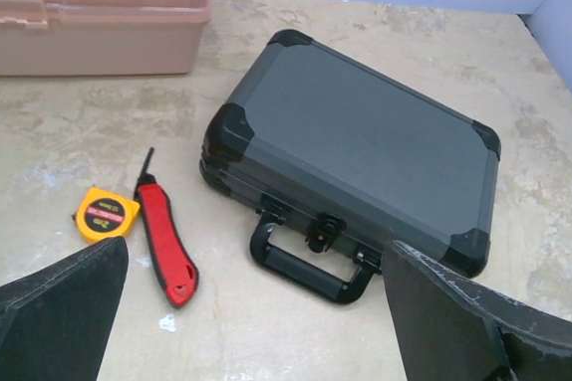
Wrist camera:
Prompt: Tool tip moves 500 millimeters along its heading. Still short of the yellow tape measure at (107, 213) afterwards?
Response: no

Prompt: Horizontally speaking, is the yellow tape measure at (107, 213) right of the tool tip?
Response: no

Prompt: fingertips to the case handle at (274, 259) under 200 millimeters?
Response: no

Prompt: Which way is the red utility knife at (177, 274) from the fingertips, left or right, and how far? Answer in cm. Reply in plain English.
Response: The lateral offset of the red utility knife at (177, 274) from the gripper fingertips is 9.2 centimeters to the left.

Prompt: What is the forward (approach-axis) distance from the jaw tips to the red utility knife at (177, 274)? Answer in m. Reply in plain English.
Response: Only counting the approach direction, the red utility knife at (177, 274) is forward of the fingertip plane by 0.136 meters.

